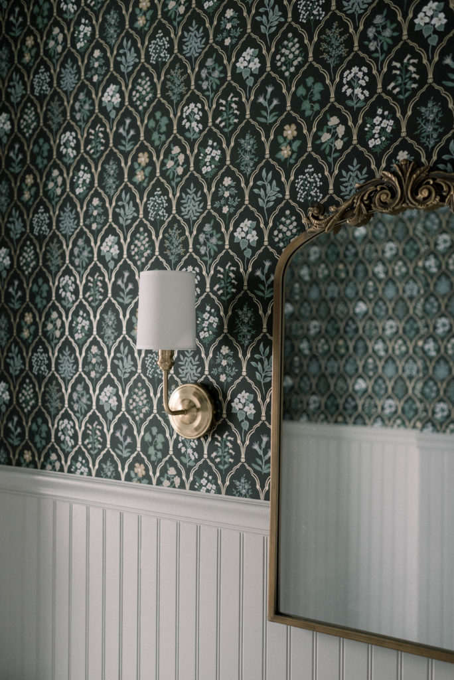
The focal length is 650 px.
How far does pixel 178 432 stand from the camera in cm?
189

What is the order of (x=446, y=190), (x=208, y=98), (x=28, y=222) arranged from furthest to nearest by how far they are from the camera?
(x=28, y=222) → (x=208, y=98) → (x=446, y=190)

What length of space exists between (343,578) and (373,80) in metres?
1.24

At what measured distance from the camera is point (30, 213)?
228cm

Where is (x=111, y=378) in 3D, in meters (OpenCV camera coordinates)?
(-0.37, 0.12, 2.07)

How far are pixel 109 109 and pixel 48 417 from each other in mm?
1040

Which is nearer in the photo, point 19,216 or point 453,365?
point 453,365

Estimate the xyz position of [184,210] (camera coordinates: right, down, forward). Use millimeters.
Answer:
(-127, -386, 1933)

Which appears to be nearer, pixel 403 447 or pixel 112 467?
pixel 403 447

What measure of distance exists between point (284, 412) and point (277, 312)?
263mm

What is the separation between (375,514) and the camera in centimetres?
157

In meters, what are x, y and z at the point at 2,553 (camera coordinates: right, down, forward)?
(-0.81, 0.77, 2.33)

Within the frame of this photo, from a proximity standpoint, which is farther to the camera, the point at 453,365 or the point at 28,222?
the point at 28,222

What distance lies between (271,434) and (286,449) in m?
0.06

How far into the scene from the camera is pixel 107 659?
81.3 inches

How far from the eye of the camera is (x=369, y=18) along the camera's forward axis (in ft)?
5.35

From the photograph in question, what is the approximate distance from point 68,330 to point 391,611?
130cm

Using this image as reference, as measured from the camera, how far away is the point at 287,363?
170cm

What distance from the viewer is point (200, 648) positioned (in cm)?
188

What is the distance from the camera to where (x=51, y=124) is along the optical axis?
223cm

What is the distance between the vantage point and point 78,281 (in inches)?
84.8

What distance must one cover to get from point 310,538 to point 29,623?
3.85 feet

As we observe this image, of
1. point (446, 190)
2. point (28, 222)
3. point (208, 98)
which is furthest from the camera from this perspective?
point (28, 222)
